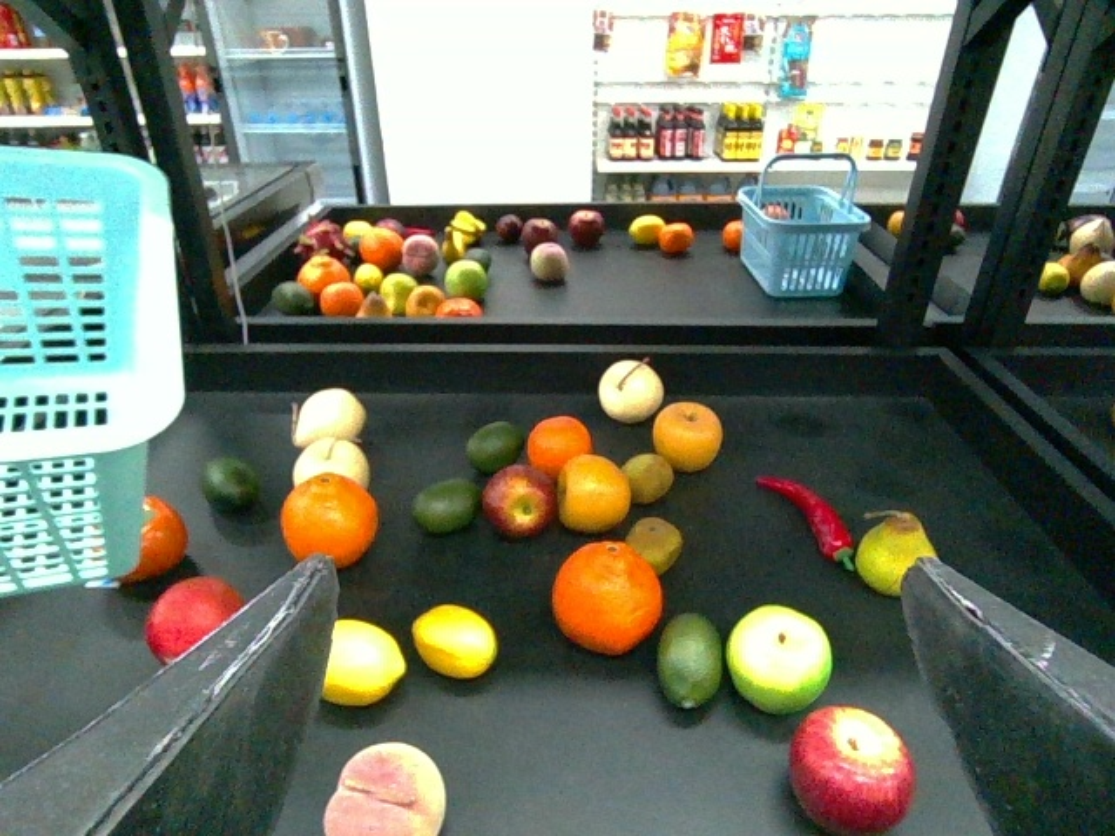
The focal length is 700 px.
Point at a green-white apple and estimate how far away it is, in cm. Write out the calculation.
Pixel: (779, 659)
Edges: (741, 696), (816, 621)
Apparent span = √((816 − 741)² + (696 − 621)²) = 106 px
Actual span ≈ 8.6 cm
Distance = focal length × actual span / apparent span = 700 × 8.6 / 106 = 56.8 cm
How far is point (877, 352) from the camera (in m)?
0.987
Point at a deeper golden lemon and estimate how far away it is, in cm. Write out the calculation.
Pixel: (455, 640)
Edges: (413, 642), (497, 642)
Apparent span = 497 − 413 = 84 px
Actual span ≈ 7.3 cm
Distance = focal length × actual span / apparent span = 700 × 7.3 / 84 = 60.8 cm
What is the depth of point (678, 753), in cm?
53.4
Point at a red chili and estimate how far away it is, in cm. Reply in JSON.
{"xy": [823, 519], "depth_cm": 73.5}
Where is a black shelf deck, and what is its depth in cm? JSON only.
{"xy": [525, 751], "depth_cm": 54.1}
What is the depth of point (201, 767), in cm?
6.9
